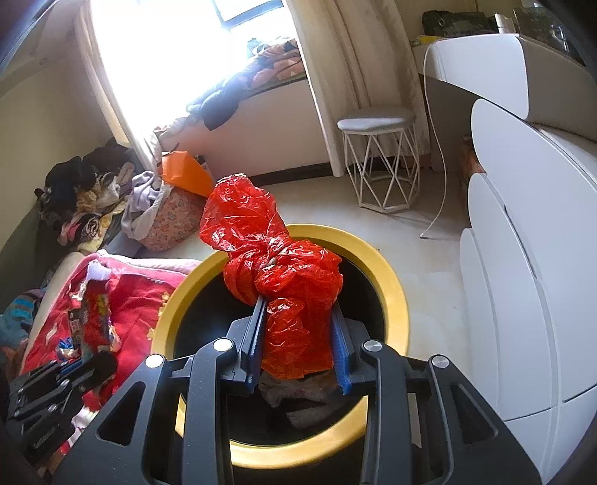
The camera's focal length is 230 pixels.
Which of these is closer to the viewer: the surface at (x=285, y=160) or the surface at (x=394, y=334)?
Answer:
The surface at (x=394, y=334).
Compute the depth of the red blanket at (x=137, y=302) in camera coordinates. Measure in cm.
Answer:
About 31.2 cm.
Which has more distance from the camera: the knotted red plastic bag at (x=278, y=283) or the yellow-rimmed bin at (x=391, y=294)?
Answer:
The yellow-rimmed bin.
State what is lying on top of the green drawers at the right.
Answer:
The drawers at the right are white, not green.
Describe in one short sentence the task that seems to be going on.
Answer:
The gripper is putting a tied plastic bag into a bin.
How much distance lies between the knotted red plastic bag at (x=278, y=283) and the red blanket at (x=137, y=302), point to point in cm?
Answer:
The distance is about 34.1 cm.
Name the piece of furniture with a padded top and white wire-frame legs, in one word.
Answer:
Stool
